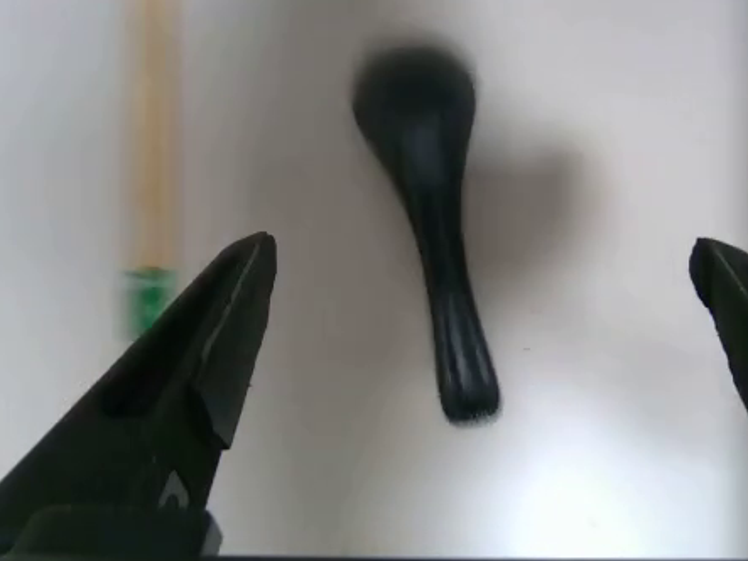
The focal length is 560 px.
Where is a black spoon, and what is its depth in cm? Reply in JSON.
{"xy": [436, 234], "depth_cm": 21.6}
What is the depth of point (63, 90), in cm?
20.5
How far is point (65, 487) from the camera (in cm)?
7.0
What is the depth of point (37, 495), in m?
0.069
